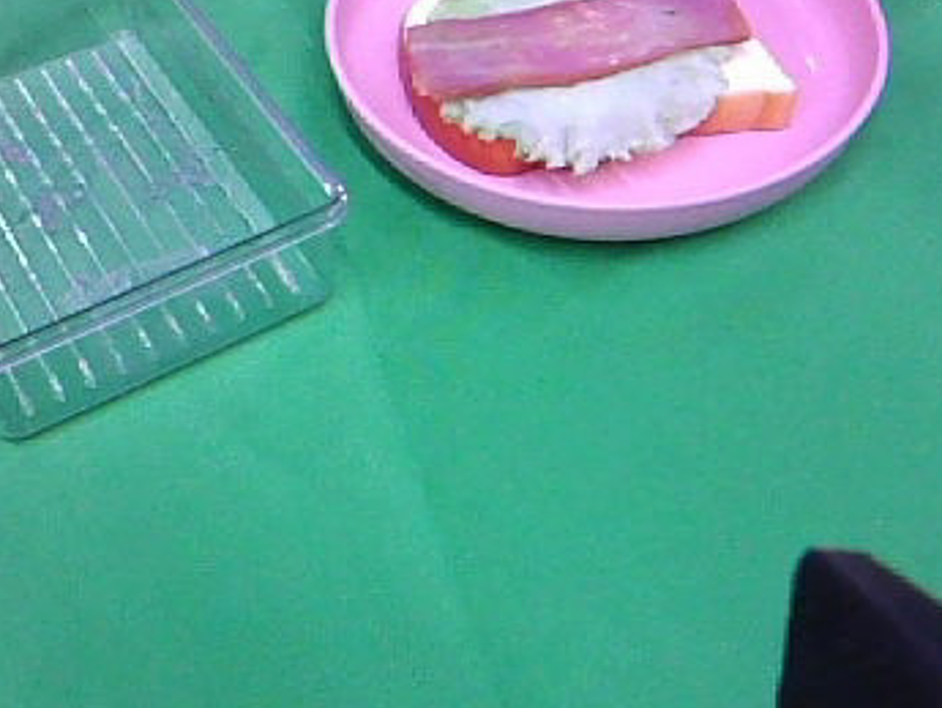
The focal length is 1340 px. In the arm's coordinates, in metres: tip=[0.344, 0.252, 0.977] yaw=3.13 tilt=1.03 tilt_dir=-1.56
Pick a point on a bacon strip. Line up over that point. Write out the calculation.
Bacon strip: at (572, 42)
Going straight down, the gripper lands: below the picture
Error right in the picture ≈ 0.076 m
Error up in the picture ≈ 0.337 m
Picture right, in the arm's axes = (cos(yaw), sin(yaw)) = (cos(3.13), sin(3.13)) = (-1.000, 0.012)
Picture up, in the arm's axes = (-sin(yaw), cos(yaw)) = (-0.012, -1.000)
Move = error right * picture right + error up * picture up = 0.076 * (-1.000, 0.012) + 0.337 * (-0.012, -1.000) = (-0.080, -0.336) m
Target = tip + move = (0.344, 0.252) + (-0.080, -0.336) = (0.264, -0.084) m
Distance to move = sqrt((-0.080)^2 + (-0.336)^2) = 0.345 m
Lined up before moving (within 0.02 m)? 0.345 >= 0.02, so no
